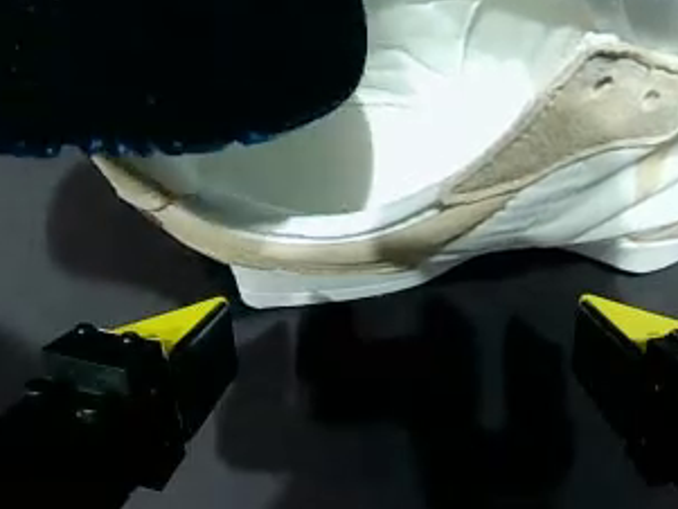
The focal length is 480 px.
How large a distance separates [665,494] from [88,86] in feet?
0.742

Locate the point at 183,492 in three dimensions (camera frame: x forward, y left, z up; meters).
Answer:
(0.190, 0.071, -0.111)

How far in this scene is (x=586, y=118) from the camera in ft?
0.257

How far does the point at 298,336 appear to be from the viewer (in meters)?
0.190

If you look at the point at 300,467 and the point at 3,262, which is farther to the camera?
the point at 3,262

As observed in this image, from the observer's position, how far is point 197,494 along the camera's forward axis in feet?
0.618

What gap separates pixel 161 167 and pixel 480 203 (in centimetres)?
7.0

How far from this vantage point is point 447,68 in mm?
145

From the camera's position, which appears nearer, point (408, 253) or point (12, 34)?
point (12, 34)

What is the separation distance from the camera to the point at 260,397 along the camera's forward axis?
189 millimetres

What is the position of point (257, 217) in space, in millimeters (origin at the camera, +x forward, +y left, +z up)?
(108, 19, 8)

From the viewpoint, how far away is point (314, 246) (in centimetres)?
11.0

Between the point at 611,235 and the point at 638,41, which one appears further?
the point at 611,235

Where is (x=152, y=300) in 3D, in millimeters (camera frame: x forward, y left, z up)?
(205, 84, -24)

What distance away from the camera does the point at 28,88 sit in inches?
1.65

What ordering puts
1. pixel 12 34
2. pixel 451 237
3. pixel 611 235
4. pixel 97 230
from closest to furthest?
pixel 12 34 → pixel 451 237 → pixel 611 235 → pixel 97 230

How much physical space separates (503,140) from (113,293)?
0.192 metres

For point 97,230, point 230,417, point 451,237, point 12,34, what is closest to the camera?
point 12,34

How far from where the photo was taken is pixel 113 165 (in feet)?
0.317

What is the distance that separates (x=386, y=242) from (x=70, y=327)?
18.4 centimetres

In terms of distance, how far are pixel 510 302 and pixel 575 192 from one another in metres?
0.083

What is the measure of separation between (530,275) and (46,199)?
0.793 feet

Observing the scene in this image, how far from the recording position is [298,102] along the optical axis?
7.5 centimetres
